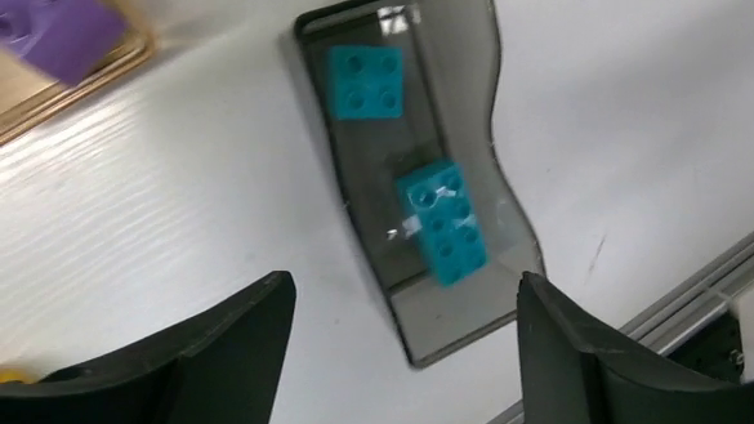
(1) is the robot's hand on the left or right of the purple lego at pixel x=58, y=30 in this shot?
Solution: Right.
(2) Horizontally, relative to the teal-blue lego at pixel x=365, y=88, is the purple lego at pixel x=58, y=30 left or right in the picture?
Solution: Left.
